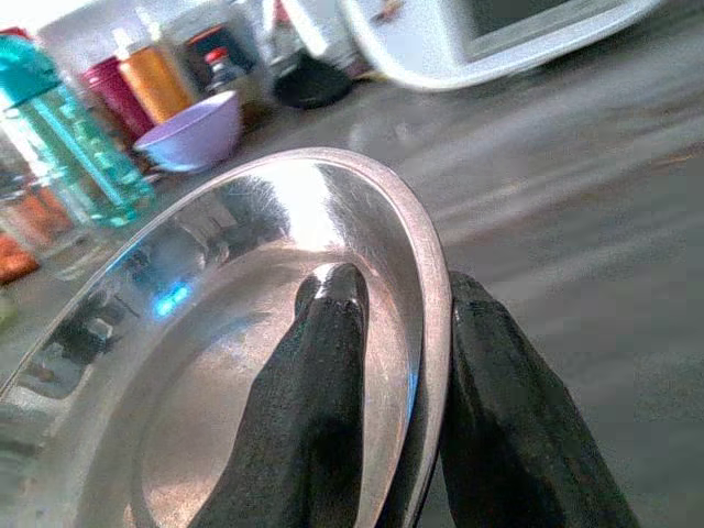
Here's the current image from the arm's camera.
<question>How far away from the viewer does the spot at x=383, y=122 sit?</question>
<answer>15.7 in.</answer>
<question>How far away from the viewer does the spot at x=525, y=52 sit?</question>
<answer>12.4 in.</answer>
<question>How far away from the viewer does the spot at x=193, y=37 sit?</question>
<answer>23.4 in.</answer>
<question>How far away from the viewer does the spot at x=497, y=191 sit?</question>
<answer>9.2 in.</answer>
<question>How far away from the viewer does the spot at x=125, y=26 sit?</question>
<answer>25.6 in.</answer>
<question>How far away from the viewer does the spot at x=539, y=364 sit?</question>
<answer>2.7 in.</answer>
